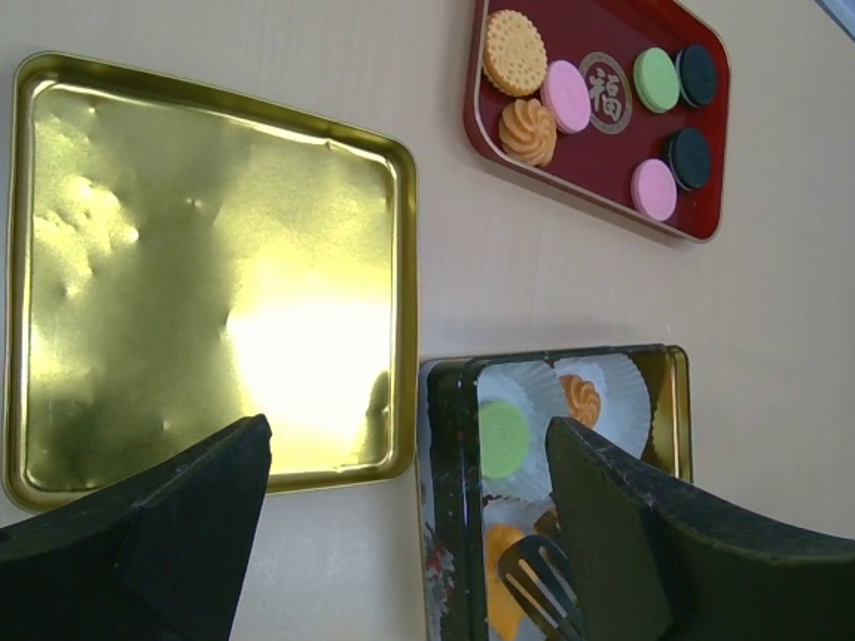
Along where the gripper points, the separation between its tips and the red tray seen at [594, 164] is 26 cm.
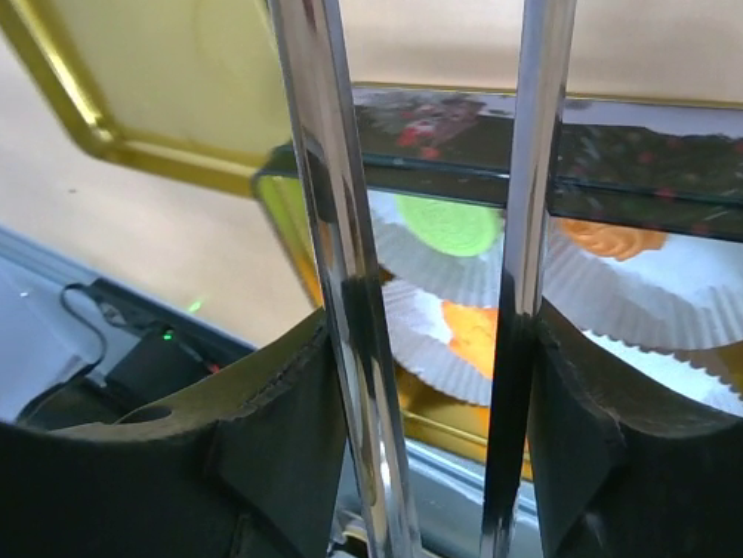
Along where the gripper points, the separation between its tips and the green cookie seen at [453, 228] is 7 cm.
